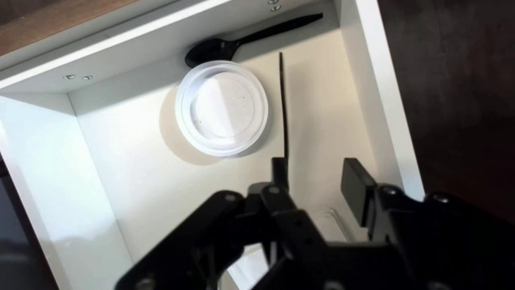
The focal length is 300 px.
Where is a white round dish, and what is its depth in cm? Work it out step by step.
Pixel: (221, 108)
Edge pixels: (196, 66), (246, 149)
Apparent size = sqrt((246 - 196)^2 + (149 - 66)^2) = 97 px
Actual size: about 9.4 cm
Depth = focal length * actual size / apparent size = 300 * 9.4 / 97 = 29.1 cm
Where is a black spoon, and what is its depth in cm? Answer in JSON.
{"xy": [213, 50], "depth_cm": 28.4}
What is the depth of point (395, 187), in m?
0.128
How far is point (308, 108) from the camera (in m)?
0.292
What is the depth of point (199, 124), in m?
0.304
